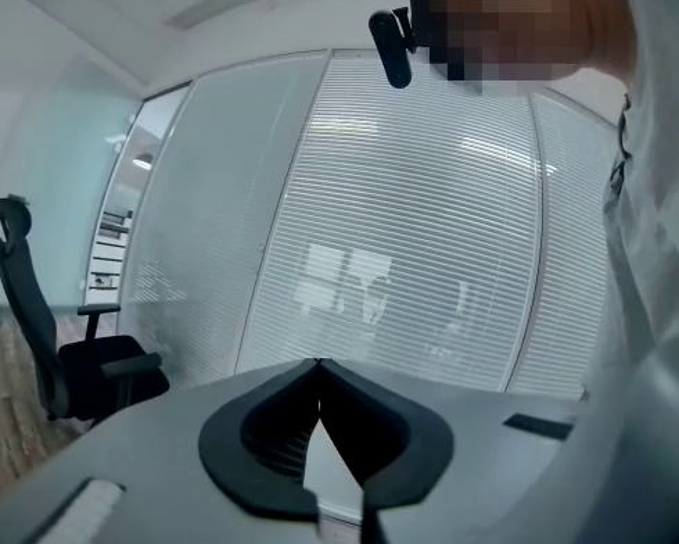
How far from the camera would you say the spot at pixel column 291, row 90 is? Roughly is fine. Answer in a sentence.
The depth is 88 centimetres.

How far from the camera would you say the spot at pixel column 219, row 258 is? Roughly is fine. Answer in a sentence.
The depth is 89 centimetres.

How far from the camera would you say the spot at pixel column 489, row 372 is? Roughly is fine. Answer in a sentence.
The depth is 69 centimetres.

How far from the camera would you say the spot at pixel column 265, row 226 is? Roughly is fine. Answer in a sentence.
The depth is 86 centimetres.

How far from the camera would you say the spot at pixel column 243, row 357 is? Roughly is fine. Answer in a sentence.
The depth is 85 centimetres.

